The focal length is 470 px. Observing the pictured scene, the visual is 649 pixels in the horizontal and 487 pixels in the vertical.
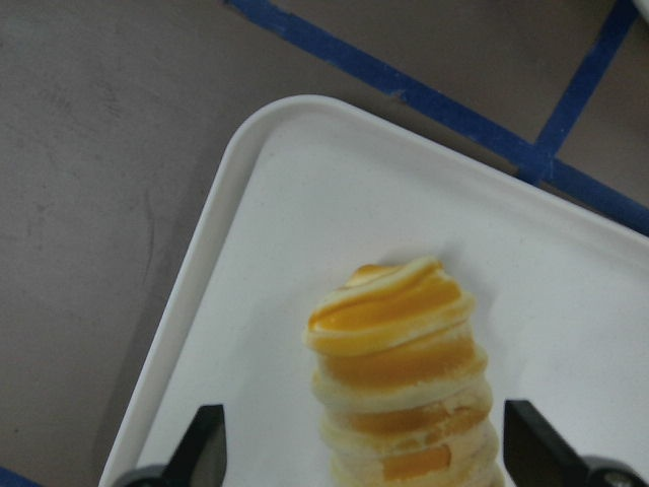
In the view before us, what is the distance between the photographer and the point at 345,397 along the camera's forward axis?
6.50 inches

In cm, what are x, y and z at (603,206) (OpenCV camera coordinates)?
(11.1, -1.5, 18.9)

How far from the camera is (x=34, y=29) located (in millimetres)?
185

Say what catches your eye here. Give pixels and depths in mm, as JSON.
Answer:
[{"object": "bread", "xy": [401, 346], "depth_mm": 162}]

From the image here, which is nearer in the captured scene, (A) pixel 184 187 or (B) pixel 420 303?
(B) pixel 420 303

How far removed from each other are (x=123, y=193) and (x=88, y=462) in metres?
0.13

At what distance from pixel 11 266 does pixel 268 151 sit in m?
0.12

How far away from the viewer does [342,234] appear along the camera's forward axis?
0.19 metres

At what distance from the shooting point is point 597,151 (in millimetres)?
185

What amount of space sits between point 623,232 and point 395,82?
4.17 inches

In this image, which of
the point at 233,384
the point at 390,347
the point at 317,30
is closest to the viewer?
the point at 390,347

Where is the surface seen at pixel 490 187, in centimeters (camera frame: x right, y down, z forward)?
(6.4, -2.2, 18.5)

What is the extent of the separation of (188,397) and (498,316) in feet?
0.45

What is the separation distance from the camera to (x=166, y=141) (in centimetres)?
19.1

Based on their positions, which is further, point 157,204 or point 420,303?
point 157,204

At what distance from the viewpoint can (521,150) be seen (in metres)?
0.19

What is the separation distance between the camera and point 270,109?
18.0cm

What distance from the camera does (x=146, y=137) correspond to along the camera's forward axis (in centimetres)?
19.1
